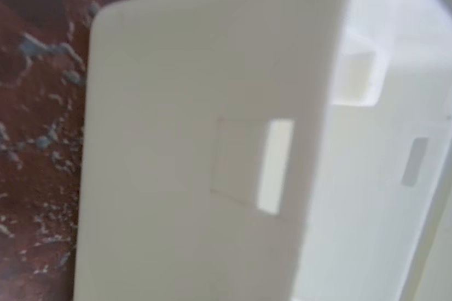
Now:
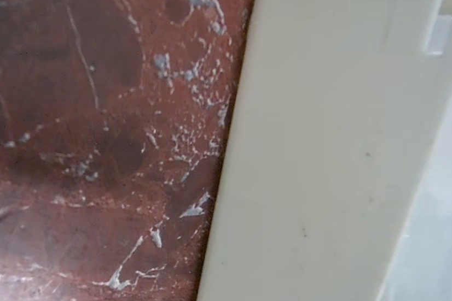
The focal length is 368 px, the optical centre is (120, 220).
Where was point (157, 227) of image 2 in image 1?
out of view
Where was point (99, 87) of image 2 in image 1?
out of view
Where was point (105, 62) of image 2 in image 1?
out of view
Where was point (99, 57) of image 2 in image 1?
out of view
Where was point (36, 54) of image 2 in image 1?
out of view
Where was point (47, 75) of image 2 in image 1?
out of view
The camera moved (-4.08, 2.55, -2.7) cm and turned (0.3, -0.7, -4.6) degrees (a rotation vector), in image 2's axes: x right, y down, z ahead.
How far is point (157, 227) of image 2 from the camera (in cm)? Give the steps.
Match in image 1: out of view, so can't triangulate
Estimated depth ~ 13.9 cm
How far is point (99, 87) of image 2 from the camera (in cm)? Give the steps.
Match in image 1: out of view, so can't triangulate
Estimated depth ~ 10.5 cm
